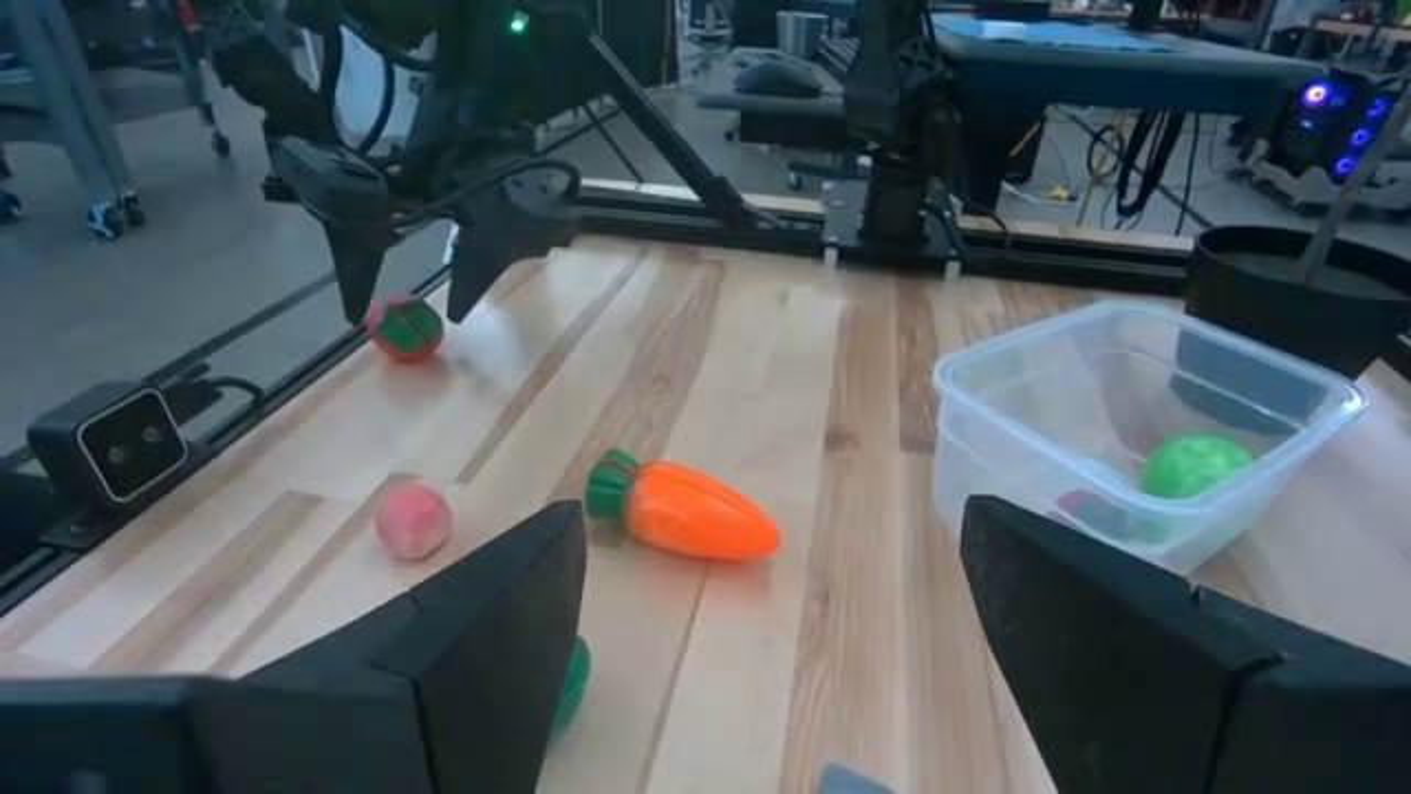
**Question:** Is the orange ball at (413, 510) too wide to fit in a gripper that opens to 1 centimeter?
[A] Yes
[B] No
**Answer:** A

**Question:** To reach the green ball at (1198, 459), does the orange ball at (413, 510) need to go left or right, judging by the image?
[A] left
[B] right
**Answer:** B

